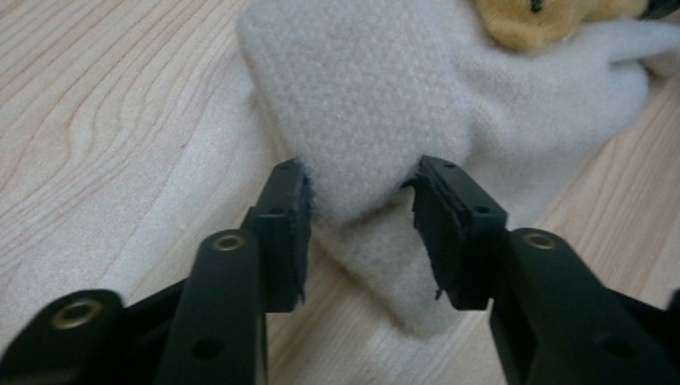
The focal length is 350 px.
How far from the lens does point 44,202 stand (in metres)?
0.110

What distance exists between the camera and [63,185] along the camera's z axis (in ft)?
0.369

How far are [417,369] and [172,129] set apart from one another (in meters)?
0.118

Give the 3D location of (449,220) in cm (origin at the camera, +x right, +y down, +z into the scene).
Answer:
(2.4, 0.6, 7.6)

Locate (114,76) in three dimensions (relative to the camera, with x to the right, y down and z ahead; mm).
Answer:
(-81, -42, 124)

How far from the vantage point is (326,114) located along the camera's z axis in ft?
0.311

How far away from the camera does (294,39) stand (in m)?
0.093

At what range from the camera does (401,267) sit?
9.9cm

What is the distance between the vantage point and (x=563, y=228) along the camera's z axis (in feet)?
0.447

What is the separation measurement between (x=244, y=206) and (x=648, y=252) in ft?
0.525

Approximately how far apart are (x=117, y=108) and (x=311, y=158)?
0.078m

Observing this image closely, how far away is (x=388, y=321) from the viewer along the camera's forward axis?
117 mm

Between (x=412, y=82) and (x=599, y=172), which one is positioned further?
(x=599, y=172)

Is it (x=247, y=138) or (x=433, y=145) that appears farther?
(x=247, y=138)

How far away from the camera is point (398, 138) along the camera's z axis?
0.097 meters

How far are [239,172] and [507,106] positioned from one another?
0.090 m

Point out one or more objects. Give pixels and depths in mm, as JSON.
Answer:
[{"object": "cream fabric", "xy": [361, 105], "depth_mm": 95}]

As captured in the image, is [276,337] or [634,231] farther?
[634,231]
